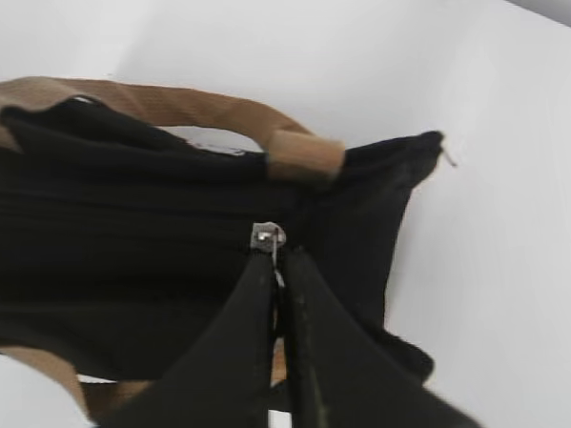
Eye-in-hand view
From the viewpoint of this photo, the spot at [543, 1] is 32.0 centimetres away.
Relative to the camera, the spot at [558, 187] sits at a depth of 31.4 centimetres.
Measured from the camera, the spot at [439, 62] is 32.8 centimetres away.
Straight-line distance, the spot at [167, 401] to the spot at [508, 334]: 30.0 centimetres.
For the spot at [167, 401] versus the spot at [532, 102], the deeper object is the spot at [532, 102].
